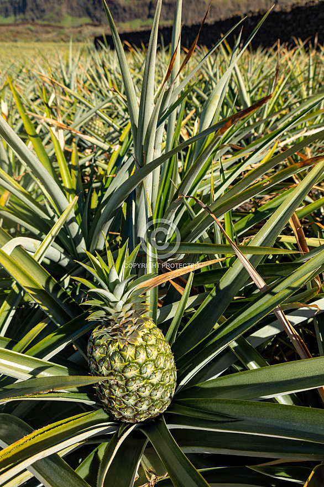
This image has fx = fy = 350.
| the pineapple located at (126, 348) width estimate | 10.6 cm |
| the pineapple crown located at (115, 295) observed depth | 47.2 cm |
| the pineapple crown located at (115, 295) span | 13.3 cm |
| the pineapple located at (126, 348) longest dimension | 22.7 cm |
